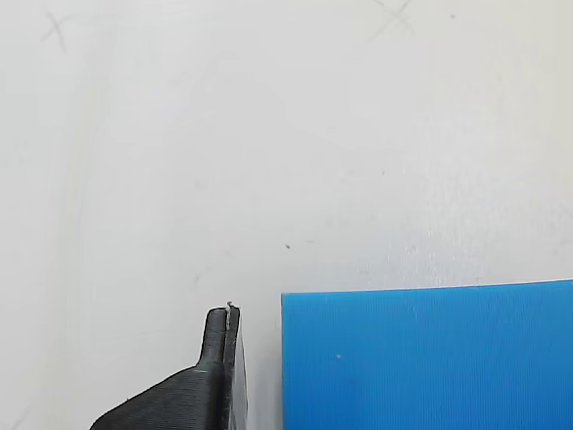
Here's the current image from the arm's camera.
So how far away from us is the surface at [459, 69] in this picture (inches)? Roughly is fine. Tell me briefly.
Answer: 6 inches or so.
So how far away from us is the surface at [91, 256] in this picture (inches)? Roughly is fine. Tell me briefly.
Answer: 6 inches or so.
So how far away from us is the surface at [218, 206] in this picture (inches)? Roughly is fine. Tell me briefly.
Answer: 6 inches or so.
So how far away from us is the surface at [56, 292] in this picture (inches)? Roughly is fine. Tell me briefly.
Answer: 6 inches or so.
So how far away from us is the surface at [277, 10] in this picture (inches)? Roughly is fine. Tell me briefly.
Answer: 7 inches or so.
